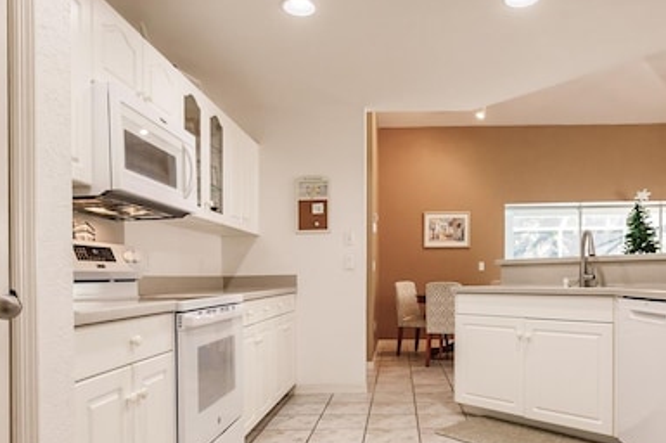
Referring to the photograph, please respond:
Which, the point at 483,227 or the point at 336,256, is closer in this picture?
the point at 336,256

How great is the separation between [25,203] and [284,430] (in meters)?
2.17

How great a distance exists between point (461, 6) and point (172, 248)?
2.15m

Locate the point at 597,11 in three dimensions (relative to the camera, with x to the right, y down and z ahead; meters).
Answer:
(1.39, -1.08, 2.40)

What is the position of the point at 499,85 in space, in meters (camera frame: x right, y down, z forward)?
(1.24, -0.98, 3.40)

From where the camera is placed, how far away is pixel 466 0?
236cm

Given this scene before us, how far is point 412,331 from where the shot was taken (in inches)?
241

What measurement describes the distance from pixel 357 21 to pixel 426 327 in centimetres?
331

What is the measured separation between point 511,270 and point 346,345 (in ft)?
4.69

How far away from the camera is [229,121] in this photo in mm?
3257

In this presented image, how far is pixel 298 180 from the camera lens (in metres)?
3.80

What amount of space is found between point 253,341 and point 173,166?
1052 millimetres

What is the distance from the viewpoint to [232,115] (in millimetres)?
3923

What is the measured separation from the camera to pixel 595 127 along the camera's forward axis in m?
6.24

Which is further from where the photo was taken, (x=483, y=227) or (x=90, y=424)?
(x=483, y=227)

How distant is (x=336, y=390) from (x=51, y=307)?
281 cm

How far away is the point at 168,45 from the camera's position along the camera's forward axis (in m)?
2.96

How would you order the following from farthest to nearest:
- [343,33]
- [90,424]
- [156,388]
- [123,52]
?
[343,33] → [123,52] → [156,388] → [90,424]

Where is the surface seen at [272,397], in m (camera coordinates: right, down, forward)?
(-0.39, 1.16, 2.91)

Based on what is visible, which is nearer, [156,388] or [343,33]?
[156,388]

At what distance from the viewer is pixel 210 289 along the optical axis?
345cm

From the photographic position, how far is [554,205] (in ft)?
20.2

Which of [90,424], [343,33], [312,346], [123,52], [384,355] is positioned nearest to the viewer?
[90,424]
